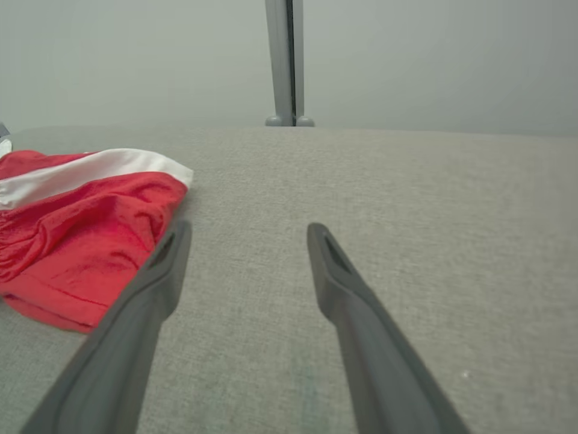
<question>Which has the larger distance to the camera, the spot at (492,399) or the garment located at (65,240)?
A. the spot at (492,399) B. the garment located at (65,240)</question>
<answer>B. the garment located at (65,240)</answer>
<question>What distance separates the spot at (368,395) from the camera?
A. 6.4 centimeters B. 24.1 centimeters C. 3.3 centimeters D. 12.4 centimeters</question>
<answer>A. 6.4 centimeters</answer>
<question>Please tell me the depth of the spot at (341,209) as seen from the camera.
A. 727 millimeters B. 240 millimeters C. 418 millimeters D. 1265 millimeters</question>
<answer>B. 240 millimeters</answer>
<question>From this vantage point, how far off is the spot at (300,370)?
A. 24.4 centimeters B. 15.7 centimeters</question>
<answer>B. 15.7 centimeters</answer>
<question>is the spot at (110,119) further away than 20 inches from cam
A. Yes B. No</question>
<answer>A. Yes</answer>
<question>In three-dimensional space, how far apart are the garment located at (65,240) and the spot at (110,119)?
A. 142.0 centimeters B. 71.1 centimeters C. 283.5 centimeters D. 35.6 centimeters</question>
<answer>B. 71.1 centimeters</answer>
